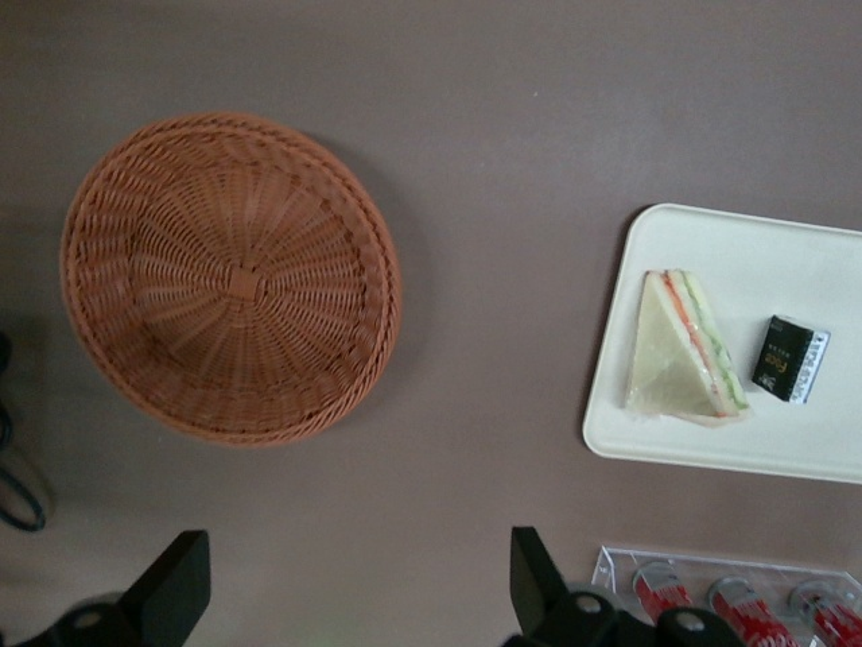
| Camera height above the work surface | 0.499 m. |
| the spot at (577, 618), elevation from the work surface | 0.421 m. |
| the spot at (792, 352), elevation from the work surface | 0.044 m. |
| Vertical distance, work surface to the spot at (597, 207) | 0.000 m. |
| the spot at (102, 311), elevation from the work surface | 0.039 m. |
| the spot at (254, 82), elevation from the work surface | 0.000 m. |
